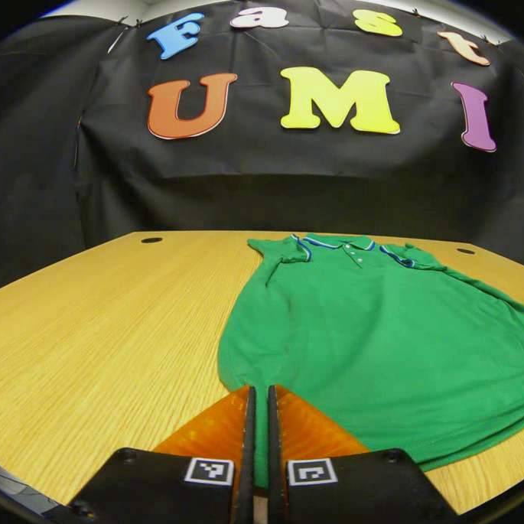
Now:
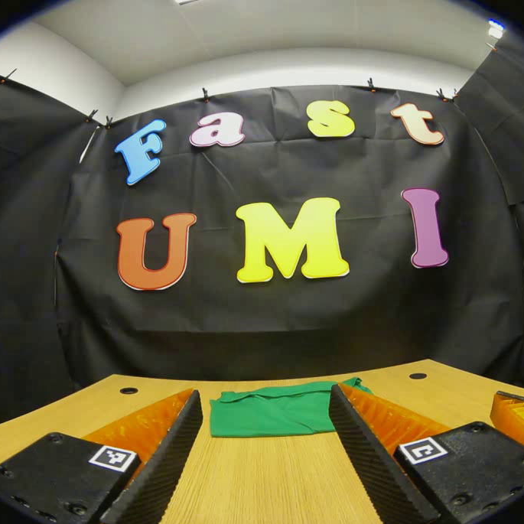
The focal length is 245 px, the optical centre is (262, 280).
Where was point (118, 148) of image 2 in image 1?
[150, 36]
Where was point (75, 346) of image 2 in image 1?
[92, 213]
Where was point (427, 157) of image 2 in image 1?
[475, 70]
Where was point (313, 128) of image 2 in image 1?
[360, 25]
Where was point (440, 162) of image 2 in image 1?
[487, 77]
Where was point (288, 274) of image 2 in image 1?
[336, 123]
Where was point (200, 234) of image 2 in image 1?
[240, 88]
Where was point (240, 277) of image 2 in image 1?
[284, 122]
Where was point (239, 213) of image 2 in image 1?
[284, 73]
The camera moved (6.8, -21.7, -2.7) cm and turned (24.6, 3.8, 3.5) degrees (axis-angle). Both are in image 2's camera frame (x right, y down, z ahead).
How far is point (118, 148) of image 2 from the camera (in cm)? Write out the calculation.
Match in image 1: (150, 36)
Lens distortion: too large to triangulate
Depth ≈ 79.2 cm
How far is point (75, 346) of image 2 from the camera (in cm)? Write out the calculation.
Match in image 1: (92, 213)
Lens distortion: too large to triangulate
Depth ≈ 71.1 cm
